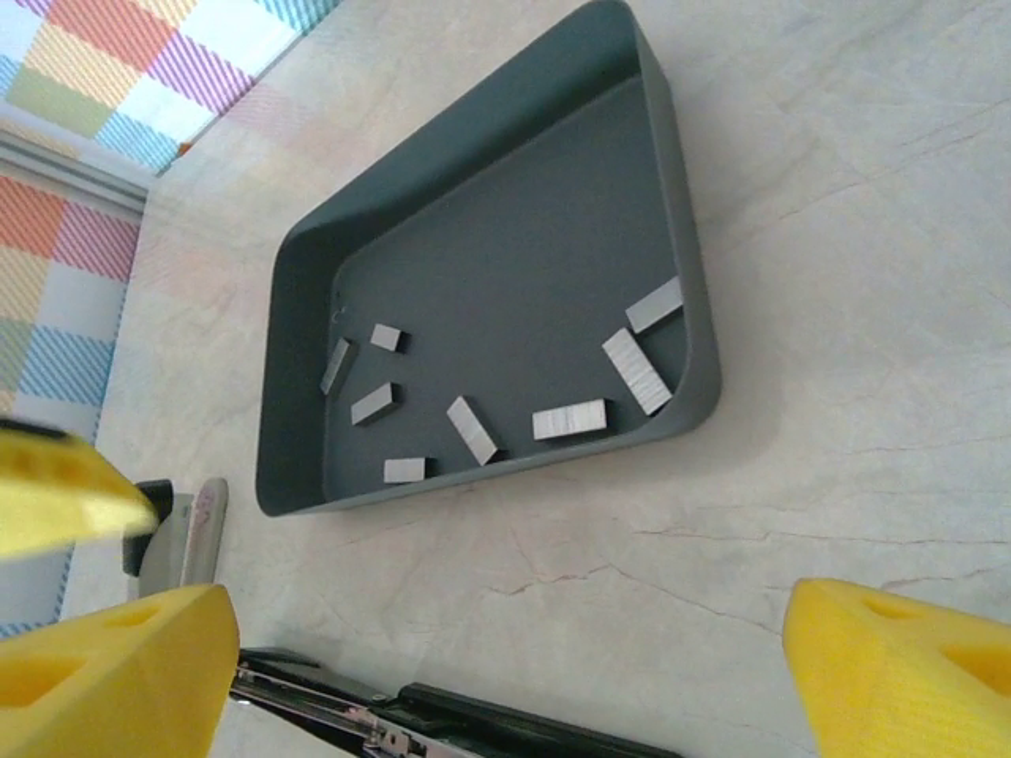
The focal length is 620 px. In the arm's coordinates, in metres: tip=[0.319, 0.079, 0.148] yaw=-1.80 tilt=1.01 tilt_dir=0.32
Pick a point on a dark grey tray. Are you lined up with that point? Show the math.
Dark grey tray: at (506, 237)
Where the gripper would land if lowered straight down: (795, 606)
Gap right in the picture ≈ -0.109 m
Gap up in the picture ≈ 0.177 m
Picture right, in the arm's axes = (cos(yaw), sin(yaw)) = (cos(-1.80), sin(-1.80)) = (-0.227, -0.974)
Picture up, in the arm's axes = (-sin(yaw), cos(yaw)) = (0.974, -0.227)
Move = gap right × picture right + gap up × picture up = -0.109 × (-0.227, -0.974) + 0.177 × (0.974, -0.227) = (0.197, 0.066) m
Target = tip + move = (0.319, 0.079) + (0.197, 0.066) = (0.516, 0.145) m
Length of the move = √(0.197² + 0.066²) = 0.208 m
Lined up (within 0.02 m)? 0.208 ≥ 0.02, so no
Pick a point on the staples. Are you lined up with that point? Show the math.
Staples: at (569, 420)
Where the gripper would land if lowered straight down: (795, 606)
Gap right in the picture ≈ -0.075 m
Gap up in the picture ≈ 0.073 m
Picture right, in the arm's axes = (cos(yaw), sin(yaw)) = (cos(-1.80), sin(-1.80)) = (-0.227, -0.974)
Picture up, in the arm's axes = (-sin(yaw), cos(yaw)) = (0.974, -0.227)
Move = gap right × picture right + gap up × picture up = -0.075 × (-0.227, -0.974) + 0.073 × (0.974, -0.227) = (0.088, 0.056) m
Target = tip + move = (0.319, 0.079) + (0.088, 0.056) = (0.407, 0.135) m
Length of the move = √(0.088² + 0.056²) = 0.104 m
Lined up (within 0.02 m)? 0.104 ≥ 0.02, so no
